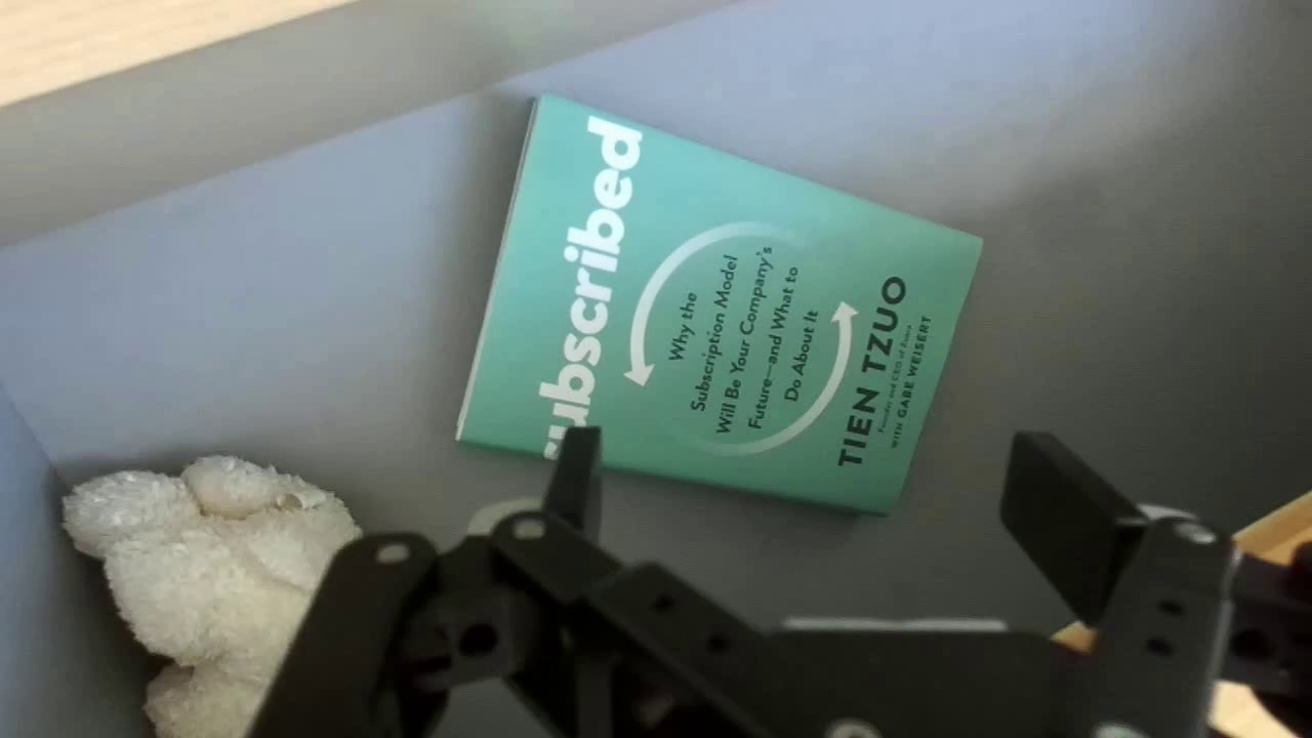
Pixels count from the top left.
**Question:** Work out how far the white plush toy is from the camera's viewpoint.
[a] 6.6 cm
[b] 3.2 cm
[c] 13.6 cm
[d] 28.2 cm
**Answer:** [d]

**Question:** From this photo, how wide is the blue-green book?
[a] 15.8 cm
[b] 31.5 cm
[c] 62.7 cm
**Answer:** [a]

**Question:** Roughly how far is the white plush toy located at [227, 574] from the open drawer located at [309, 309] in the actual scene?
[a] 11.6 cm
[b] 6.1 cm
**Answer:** [a]

